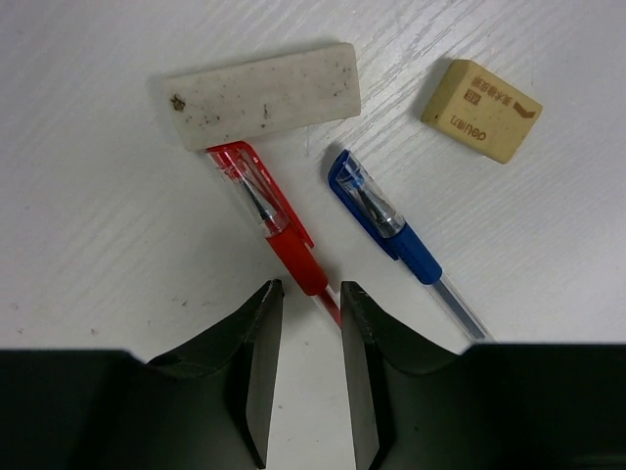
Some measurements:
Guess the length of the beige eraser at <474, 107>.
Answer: about 34 mm
